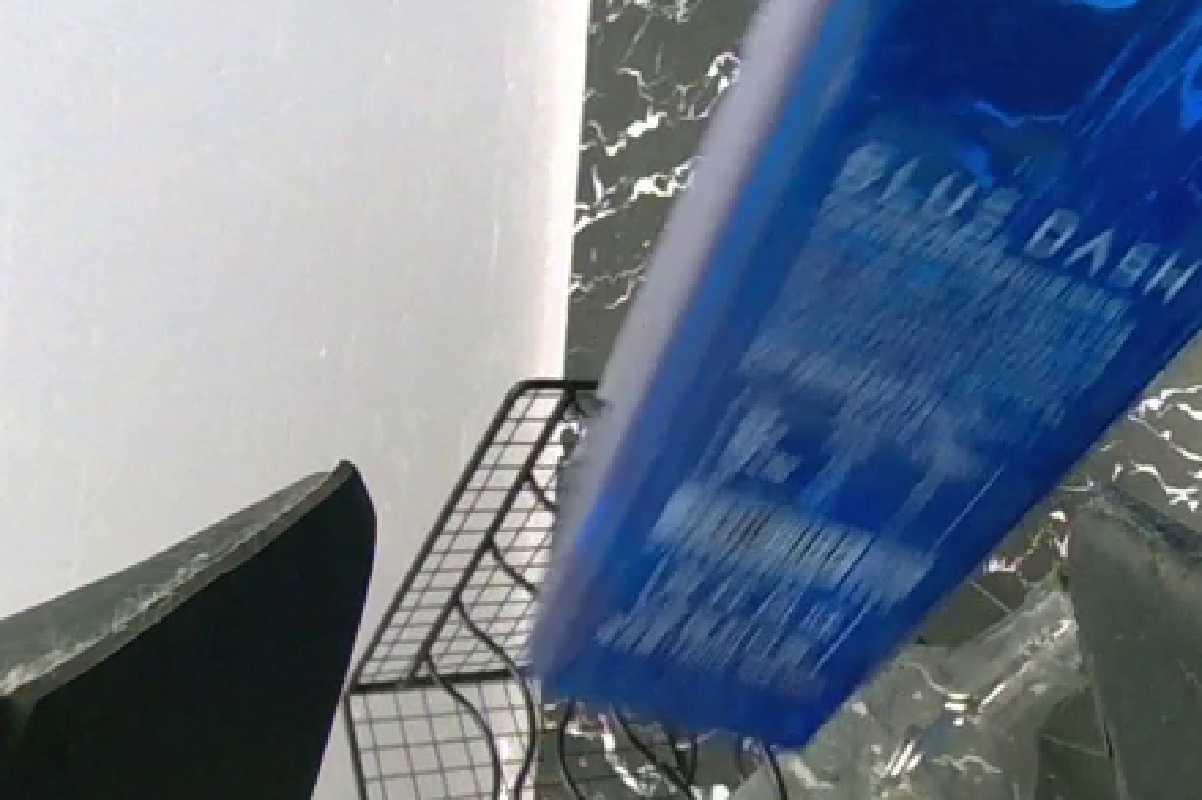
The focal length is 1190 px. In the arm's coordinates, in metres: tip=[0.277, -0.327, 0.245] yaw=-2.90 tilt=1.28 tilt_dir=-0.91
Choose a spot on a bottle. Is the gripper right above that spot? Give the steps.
Bottle: at (908, 787)
Going straight down, the gripper lands at: (904, 514)
Error right in the image ≈ -0.135 m
Error up in the image ≈ -0.067 m
Image right, in the arm's axes = (cos(yaw), sin(yaw)) = (cos(-2.90), sin(-2.90)) = (-0.971, -0.239)
Image up, in the arm's axes = (-sin(yaw), cos(yaw)) = (0.239, -0.971)
Move = error right · image right + error up · image up = -0.135 · (-0.971, -0.239) + (-0.067) · (0.239, -0.971) = (0.115, 0.097) m
New position = tip + move = (0.277, -0.327) + (0.115, 0.097) = (0.392, -0.230) m
Distance to move = √(0.115² + 0.097²) = 0.150 m
Lined up (within 0.02 m)? 0.150 ≥ 0.02, so no
